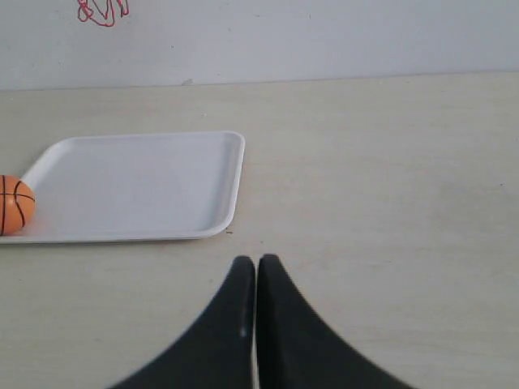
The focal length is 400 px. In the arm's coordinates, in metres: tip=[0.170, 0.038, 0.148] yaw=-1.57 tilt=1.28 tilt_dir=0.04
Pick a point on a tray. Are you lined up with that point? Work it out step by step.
Tray: at (137, 186)
Where the gripper would land if lowered vertically: below the image
Gap right in the image: about -0.156 m
Gap up in the image: about 0.283 m
Image right, in the arm's axes = (cos(yaw), sin(yaw)) = (cos(-1.57), sin(-1.57)) = (0.001, -1.000)
Image up, in the arm's axes = (-sin(yaw), cos(yaw)) = (1.000, 0.001)
Move = gap right * image right + gap up * image up = -0.156 * (0.001, -1.000) + 0.283 * (1.000, 0.001) = (0.283, 0.156) m
Target = tip + move = (0.170, 0.038) + (0.283, 0.156) = (0.453, 0.194) m
Length of the move = sqrt(0.283^2 + 0.156^2) = 0.323 m
Lined up (within 0.02 m)? 0.323 >= 0.02, so no
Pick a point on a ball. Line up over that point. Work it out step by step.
Ball: at (14, 203)
Where the gripper would land if lowered vertically: below the image
Gap right in the image: about -0.250 m
Gap up in the image: about 0.219 m
Image right, in the arm's axes = (cos(yaw), sin(yaw)) = (cos(-1.57), sin(-1.57)) = (0.001, -1.000)
Image up, in the arm's axes = (-sin(yaw), cos(yaw)) = (1.000, 0.001)
Move = gap right * image right + gap up * image up = -0.250 * (0.001, -1.000) + 0.219 * (1.000, 0.001) = (0.219, 0.250) m
Target = tip + move = (0.170, 0.038) + (0.219, 0.250) = (0.389, 0.288) m
Length of the move = sqrt(0.219^2 + 0.250^2) = 0.332 m
Lined up before moving (within 0.02 m)? 0.332 >= 0.02, so no
